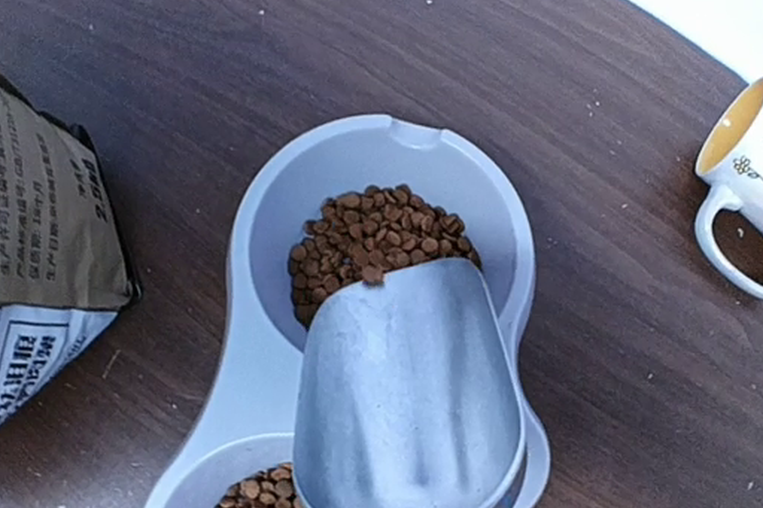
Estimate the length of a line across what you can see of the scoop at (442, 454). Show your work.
Physical size ≈ 5.4 cm
Edge pixels: (299, 496), (524, 430)
Apparent size = √((524 − 299)² + (496 − 430)²) = 234 px
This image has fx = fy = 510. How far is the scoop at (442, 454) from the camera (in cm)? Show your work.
Distance = focal length × physical size ÷ apparent size = 510 × 5.4 ÷ 234 = 11.8 cm
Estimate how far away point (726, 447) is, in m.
0.259
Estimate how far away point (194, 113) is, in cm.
29.0
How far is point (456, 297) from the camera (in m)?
0.149
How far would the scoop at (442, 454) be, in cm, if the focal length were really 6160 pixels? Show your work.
Distance = focal length × physical size ÷ apparent size = 6160 × 5.4 ÷ 234 = 142.2 cm
